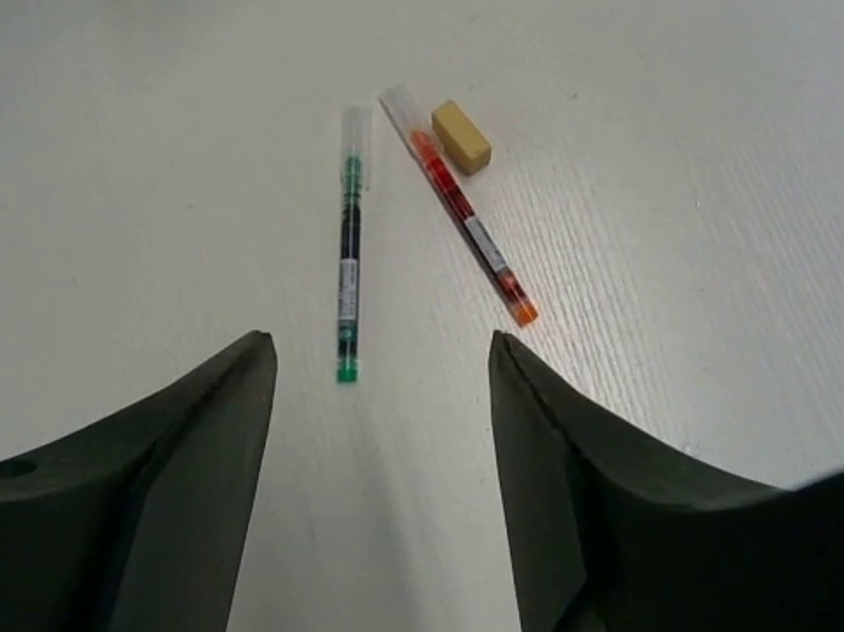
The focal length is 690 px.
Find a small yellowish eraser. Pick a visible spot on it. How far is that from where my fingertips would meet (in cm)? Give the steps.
Where the fingertips would meet: pixel (380, 350), depth ≈ 14.9 cm
Small yellowish eraser: pixel (469, 149), depth ≈ 33.0 cm
Ahead = object depth - fingertip depth = 33.0 - 14.9 = 18.1 cm
Right of the fingertips ≈ 3.5 cm
Down from the fingertips ≈ -7.7 cm
Distance = √(ahead² + right² + down²) = √(18.1² + 3.5² + (-7.7)²) = 20.0 cm
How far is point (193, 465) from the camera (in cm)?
9.8
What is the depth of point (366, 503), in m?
0.314
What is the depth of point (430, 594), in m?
0.303
